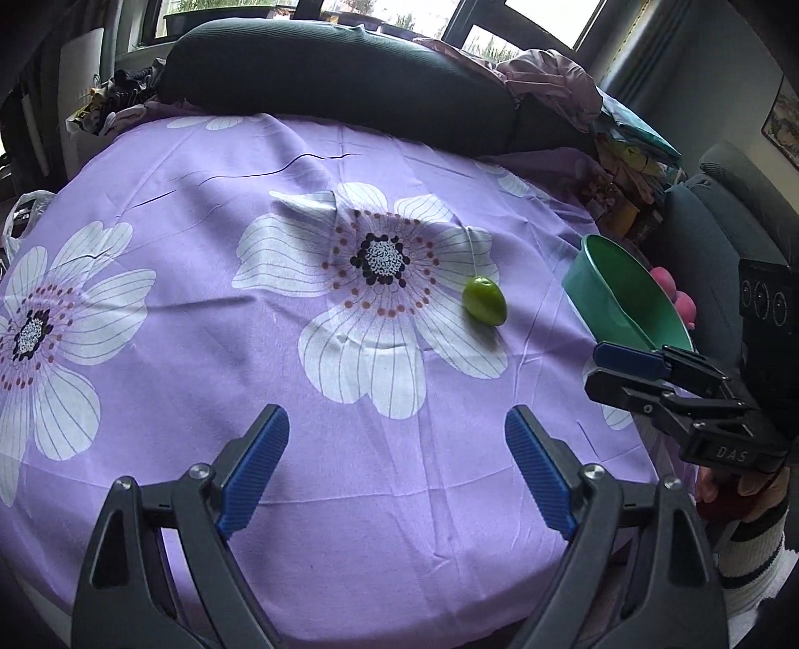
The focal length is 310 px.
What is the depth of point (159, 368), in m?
0.13
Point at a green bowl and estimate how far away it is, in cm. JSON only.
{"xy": [617, 309], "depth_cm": 21.8}
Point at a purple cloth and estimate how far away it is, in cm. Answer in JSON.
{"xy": [217, 269], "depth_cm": 17.7}
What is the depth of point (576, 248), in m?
0.41
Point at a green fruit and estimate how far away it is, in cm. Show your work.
Position in the image: (484, 300)
Edge pixels: (466, 282), (505, 320)
Span in the image = √((505 − 466)² + (320 − 282)²) = 54 px
True span ≈ 4.4 cm
Depth = focal length × true span / span in the image = 310 × 4.4 / 54 = 25.3 cm
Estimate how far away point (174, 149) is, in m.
0.26
